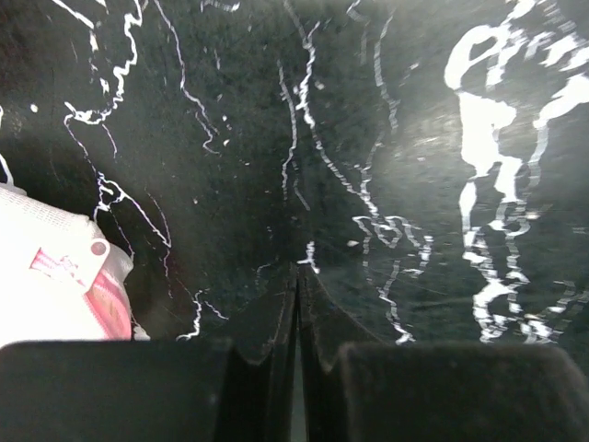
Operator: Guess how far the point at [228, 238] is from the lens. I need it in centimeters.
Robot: 17.3 centimeters
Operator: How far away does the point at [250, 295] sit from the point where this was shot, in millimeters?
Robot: 186 millimeters
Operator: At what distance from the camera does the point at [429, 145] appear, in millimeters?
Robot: 146 millimeters
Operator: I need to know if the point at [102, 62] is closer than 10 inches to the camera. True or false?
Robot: true
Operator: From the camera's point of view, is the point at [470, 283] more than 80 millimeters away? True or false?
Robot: true
